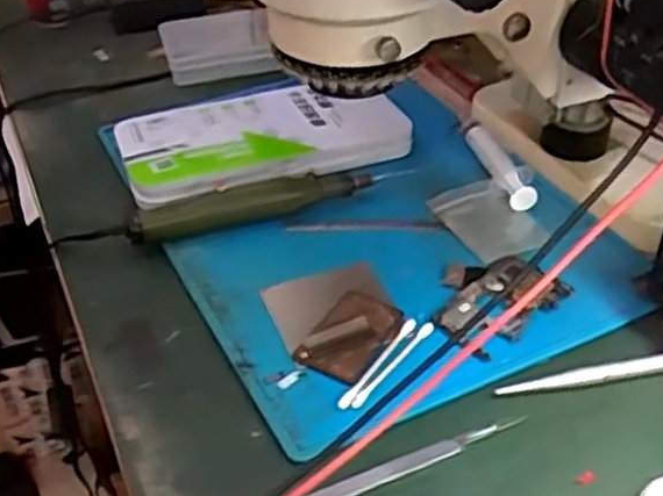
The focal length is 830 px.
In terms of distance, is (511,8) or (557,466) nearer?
(557,466)

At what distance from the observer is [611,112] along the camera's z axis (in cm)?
53.7

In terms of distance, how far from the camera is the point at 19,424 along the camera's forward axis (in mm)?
1229

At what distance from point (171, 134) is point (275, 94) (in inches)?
3.42

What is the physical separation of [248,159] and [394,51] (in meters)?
0.166

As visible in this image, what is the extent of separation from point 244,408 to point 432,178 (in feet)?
0.721

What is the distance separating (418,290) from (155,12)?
421 millimetres

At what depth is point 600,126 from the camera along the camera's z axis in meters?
0.542

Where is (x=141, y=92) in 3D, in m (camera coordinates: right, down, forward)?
(-0.149, -0.122, 0.649)

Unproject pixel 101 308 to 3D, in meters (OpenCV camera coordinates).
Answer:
(-0.131, 0.034, 0.473)

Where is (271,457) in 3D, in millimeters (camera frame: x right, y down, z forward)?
(-28, 98, 390)

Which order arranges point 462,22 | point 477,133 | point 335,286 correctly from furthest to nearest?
point 477,133 → point 335,286 → point 462,22

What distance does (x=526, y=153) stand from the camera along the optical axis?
57.1 centimetres

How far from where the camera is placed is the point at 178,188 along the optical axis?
52.8cm

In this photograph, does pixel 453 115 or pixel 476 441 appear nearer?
pixel 476 441

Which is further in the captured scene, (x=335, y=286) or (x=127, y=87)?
(x=127, y=87)

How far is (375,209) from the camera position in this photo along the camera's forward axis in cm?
53.8

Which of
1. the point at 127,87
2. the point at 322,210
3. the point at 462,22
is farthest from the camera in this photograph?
the point at 127,87

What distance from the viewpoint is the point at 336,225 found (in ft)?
1.730

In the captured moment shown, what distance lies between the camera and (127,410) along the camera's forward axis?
0.412 m

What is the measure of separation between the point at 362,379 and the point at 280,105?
9.96 inches

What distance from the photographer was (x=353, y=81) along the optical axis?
425 mm

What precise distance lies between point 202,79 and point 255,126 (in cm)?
11.0
